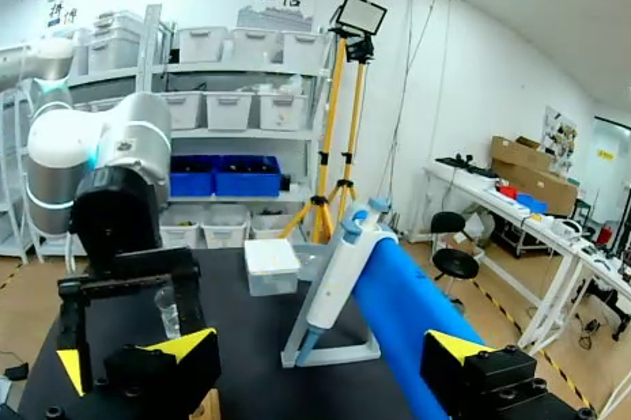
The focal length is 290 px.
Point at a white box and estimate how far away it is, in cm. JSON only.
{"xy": [269, 258], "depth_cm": 59.0}
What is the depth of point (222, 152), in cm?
215.2
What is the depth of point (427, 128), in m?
2.528
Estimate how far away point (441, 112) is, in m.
2.484
